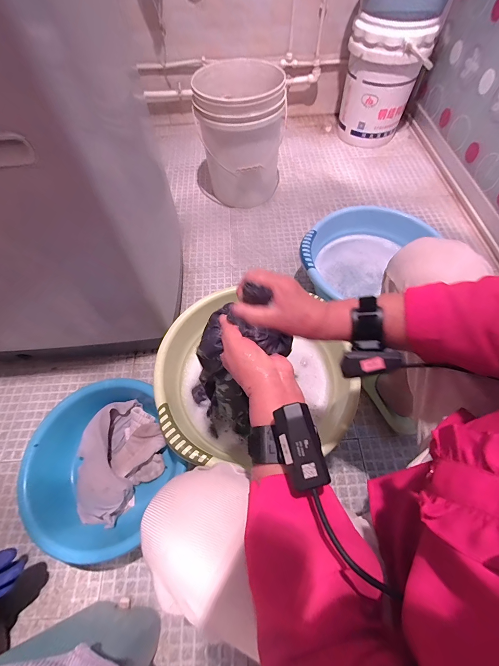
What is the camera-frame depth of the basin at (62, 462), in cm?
65.4
